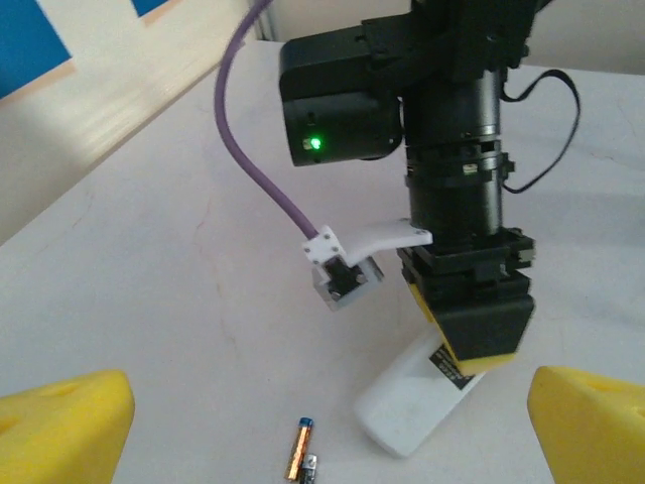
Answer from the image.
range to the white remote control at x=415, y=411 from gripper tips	205 mm
